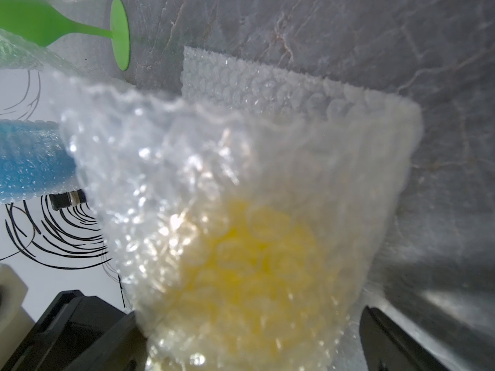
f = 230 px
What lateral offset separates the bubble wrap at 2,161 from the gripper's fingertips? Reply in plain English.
Estimate: 25.9 cm left.
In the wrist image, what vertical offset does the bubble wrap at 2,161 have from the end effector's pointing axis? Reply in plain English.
Should be 0.9 cm up.
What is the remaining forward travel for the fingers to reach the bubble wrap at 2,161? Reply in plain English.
15.3 cm from the fingertips.
